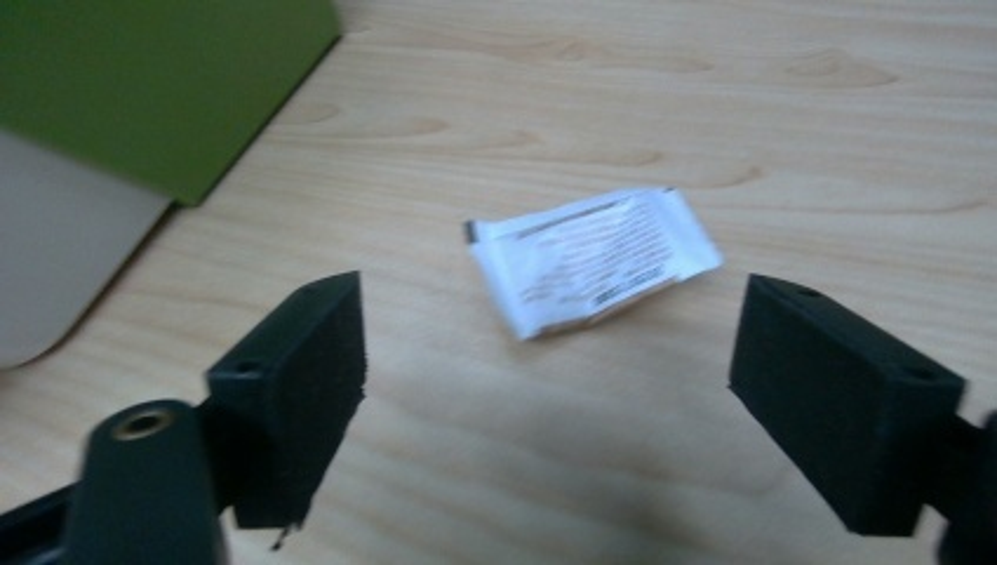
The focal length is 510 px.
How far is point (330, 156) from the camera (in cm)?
20.1
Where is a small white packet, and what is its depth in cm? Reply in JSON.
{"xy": [572, 260], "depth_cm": 15.1}
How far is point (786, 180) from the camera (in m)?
0.171
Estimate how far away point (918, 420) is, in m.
0.063
